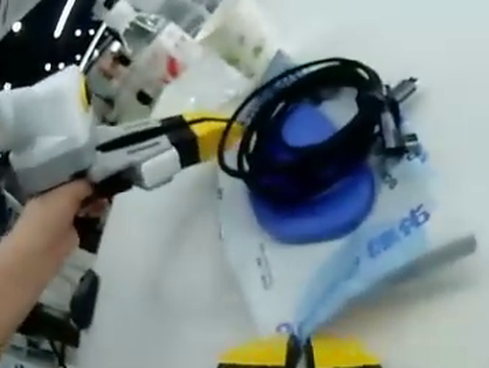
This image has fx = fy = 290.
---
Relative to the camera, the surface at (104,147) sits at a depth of 8.5 inches.
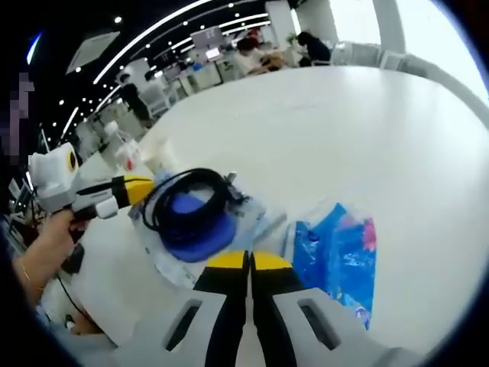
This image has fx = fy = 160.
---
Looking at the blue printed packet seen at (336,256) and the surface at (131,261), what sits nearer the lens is the blue printed packet seen at (336,256).
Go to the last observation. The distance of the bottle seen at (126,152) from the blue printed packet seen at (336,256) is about 14.8 inches.
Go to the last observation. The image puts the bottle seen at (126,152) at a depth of 10.2 inches.
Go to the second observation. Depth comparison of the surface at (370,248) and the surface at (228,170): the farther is the surface at (228,170).
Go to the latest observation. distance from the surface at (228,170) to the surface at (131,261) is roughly 9.6 inches
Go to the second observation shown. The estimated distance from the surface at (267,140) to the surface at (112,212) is 11.4 inches.
